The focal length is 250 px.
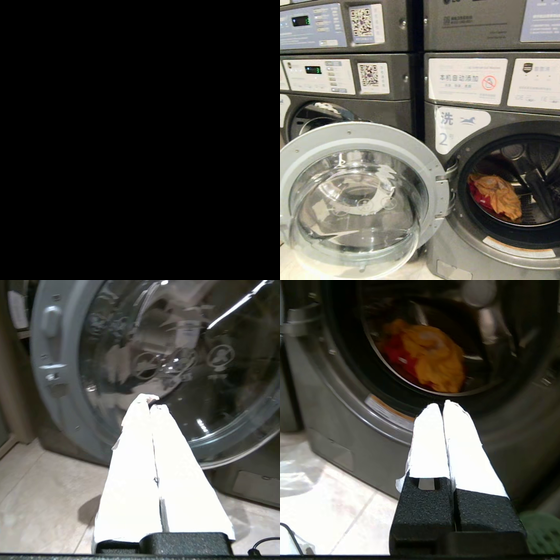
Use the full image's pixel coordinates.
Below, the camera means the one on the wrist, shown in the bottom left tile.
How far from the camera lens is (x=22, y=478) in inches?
38.49

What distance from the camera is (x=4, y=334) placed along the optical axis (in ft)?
2.85

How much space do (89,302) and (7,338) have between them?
2.112 feet

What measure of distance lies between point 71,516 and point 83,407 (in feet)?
1.78

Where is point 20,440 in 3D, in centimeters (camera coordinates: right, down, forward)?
(-55.1, 9.4, 112.4)

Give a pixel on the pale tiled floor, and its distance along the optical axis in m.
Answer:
(32,501), 0.900 m

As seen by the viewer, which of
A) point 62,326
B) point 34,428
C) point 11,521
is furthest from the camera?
point 34,428

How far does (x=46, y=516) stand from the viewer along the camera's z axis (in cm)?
85.6

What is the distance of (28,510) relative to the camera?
0.87m

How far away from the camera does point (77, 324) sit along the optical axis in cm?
39.8

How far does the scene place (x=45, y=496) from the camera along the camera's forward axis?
919 mm

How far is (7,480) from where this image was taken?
0.97 meters

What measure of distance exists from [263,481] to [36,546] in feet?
2.48

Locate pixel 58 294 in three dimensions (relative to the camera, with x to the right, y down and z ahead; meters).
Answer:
(-0.123, -0.188, 0.370)

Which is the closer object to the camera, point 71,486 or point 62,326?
point 62,326

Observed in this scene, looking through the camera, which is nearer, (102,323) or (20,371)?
(102,323)

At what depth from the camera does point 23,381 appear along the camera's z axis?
0.95 metres

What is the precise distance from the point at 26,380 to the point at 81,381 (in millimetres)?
582
